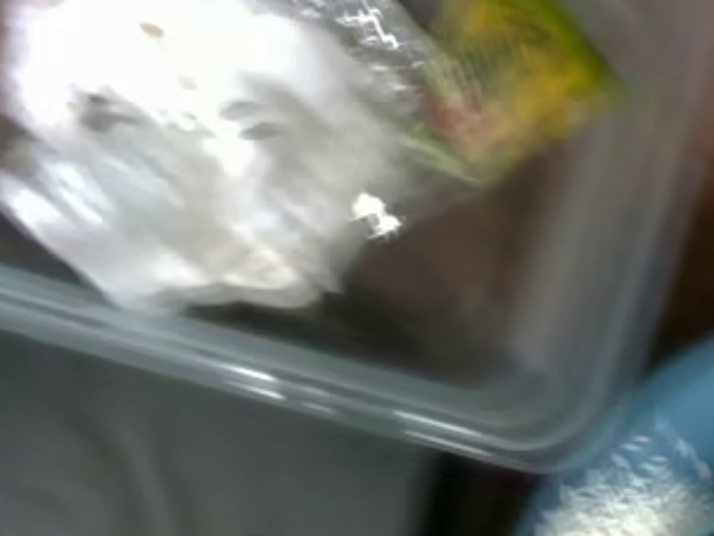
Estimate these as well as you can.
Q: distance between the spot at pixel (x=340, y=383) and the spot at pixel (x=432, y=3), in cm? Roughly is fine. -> 15 cm
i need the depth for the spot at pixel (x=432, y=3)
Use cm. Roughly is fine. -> 26 cm
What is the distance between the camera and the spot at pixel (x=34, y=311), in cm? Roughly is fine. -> 19 cm
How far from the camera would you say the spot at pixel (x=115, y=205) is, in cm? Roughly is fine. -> 21 cm
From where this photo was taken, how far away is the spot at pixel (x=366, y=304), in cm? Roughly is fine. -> 27 cm
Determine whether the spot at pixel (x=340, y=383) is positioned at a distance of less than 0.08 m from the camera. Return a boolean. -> False
